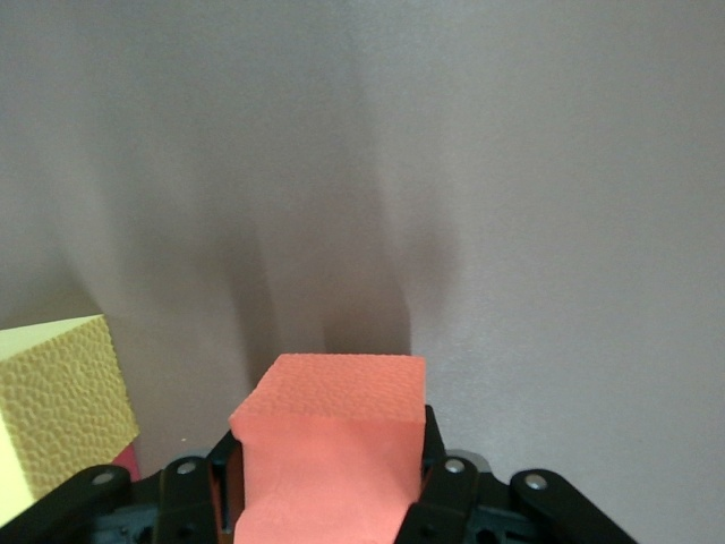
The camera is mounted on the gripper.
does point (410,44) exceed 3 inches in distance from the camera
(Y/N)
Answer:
Y.
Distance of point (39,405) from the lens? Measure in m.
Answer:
~0.154 meters.
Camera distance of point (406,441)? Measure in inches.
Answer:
~4.9 inches.
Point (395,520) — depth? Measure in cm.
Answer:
~12.9 centimeters.
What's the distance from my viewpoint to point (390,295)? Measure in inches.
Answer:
~7.4 inches.
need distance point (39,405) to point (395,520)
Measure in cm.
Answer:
~13.0 centimeters.
